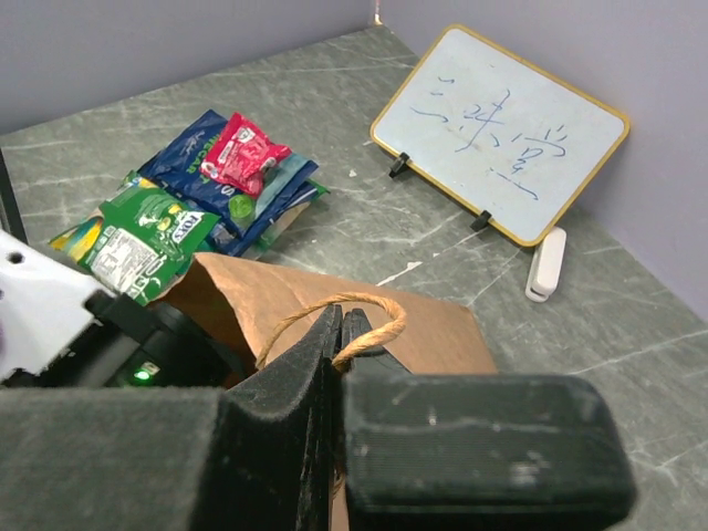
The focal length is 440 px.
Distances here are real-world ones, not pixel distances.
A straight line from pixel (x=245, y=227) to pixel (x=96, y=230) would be 16.9 centimetres long.
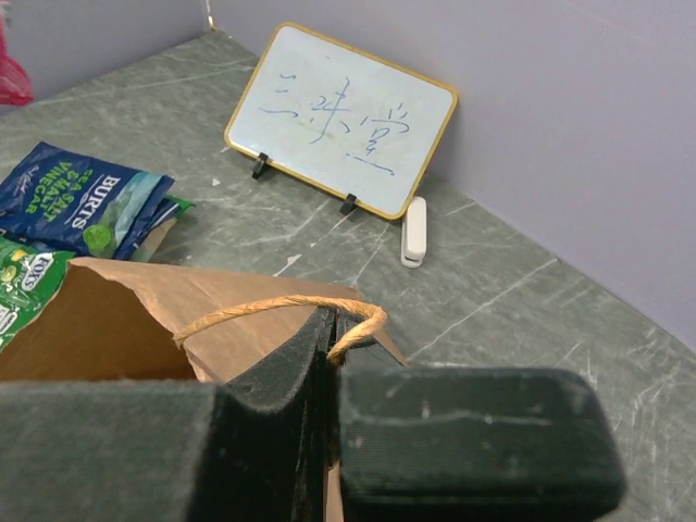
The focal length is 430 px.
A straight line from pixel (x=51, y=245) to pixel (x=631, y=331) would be 75.1 centimetres long.
